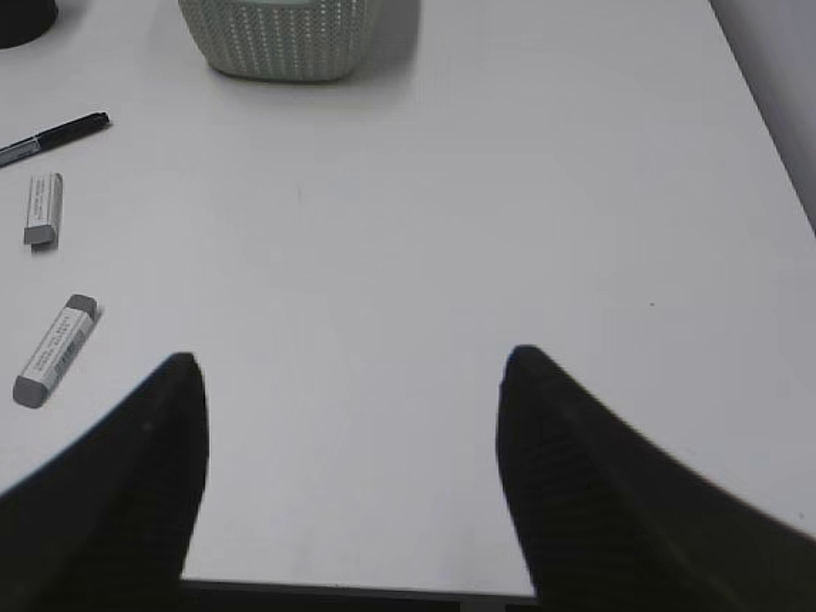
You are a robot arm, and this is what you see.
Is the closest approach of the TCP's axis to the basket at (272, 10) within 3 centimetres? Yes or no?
no
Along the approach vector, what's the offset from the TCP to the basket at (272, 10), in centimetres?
About 39 centimetres along the axis.
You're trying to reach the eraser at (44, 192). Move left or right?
For the eraser at (44, 192), it's left.
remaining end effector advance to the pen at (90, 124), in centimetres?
Roughly 39 centimetres.
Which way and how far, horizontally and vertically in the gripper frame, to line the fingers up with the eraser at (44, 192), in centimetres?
Go 19 centimetres left and 7 centimetres down.
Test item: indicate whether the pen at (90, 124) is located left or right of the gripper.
It's left for the pen at (90, 124).
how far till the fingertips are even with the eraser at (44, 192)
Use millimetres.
Something like 330 millimetres.
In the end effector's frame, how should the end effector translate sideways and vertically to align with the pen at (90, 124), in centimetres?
It's 18 centimetres left and 4 centimetres down.
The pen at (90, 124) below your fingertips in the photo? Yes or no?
No.
